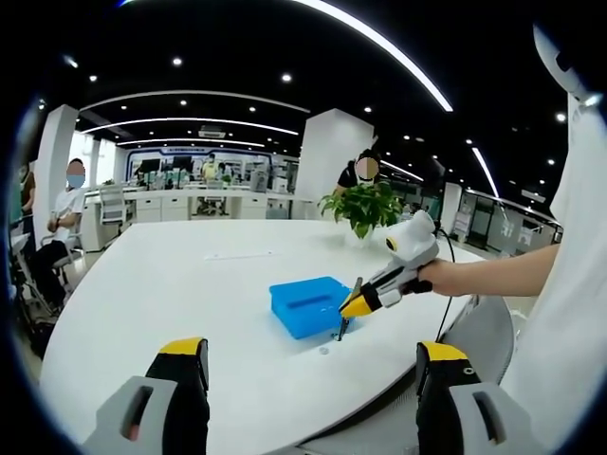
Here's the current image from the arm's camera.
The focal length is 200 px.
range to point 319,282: 0.470 m
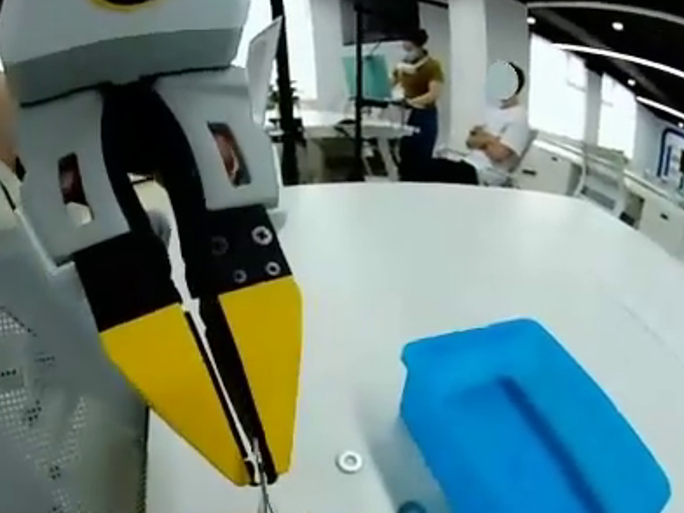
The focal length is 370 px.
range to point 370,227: 0.530 m
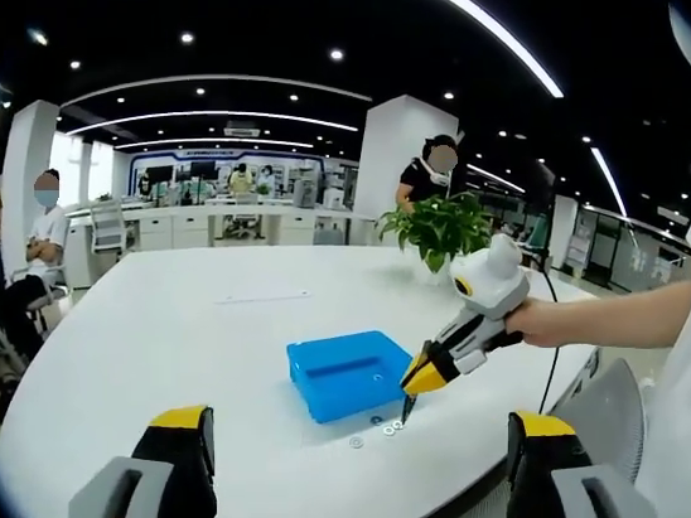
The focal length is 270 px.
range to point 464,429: 0.283 m
